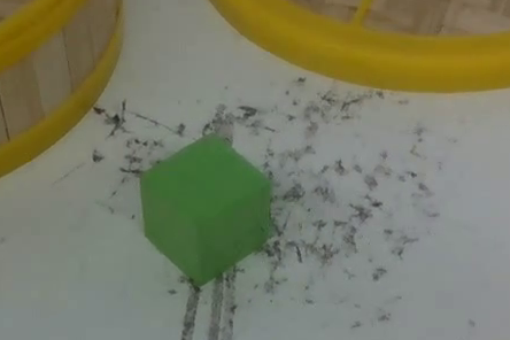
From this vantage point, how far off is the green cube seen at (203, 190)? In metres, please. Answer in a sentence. The distance between the lens and the green cube seen at (203, 190) is 0.368 m.
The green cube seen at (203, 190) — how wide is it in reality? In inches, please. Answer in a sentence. The width of the green cube seen at (203, 190) is 1.9 in.
